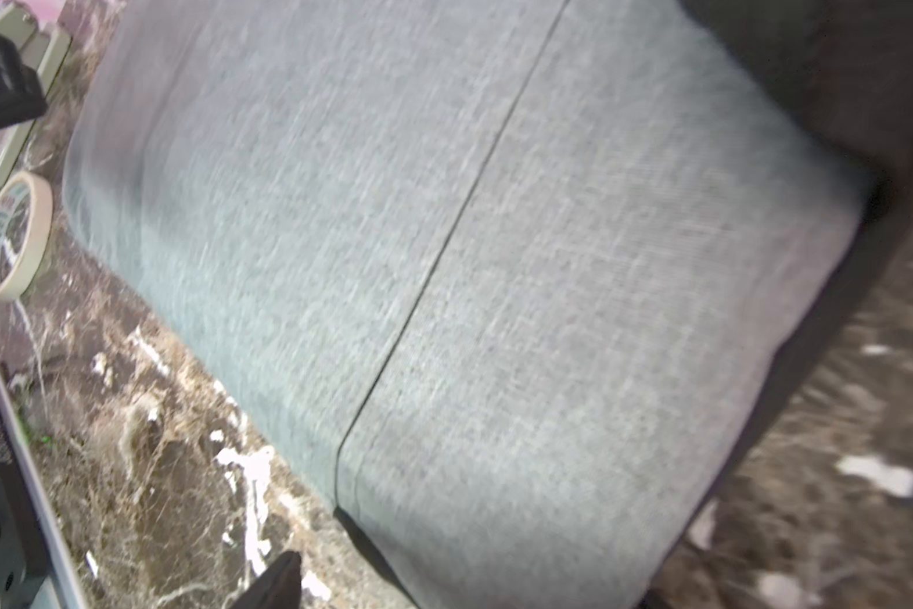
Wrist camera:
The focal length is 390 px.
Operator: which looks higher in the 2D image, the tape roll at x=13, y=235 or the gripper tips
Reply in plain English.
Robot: The tape roll at x=13, y=235 is higher in the 2D image.
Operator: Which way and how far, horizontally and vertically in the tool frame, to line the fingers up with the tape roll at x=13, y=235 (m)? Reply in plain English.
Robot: The sideways and vertical offset from the gripper's axis to the tape roll at x=13, y=235 is 0.335 m to the left and 0.028 m up.
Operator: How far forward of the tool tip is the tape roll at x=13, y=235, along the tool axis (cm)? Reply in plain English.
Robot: In the pointing direction, the distance still to close between the jaws and the tape roll at x=13, y=235 is 23.9 cm.
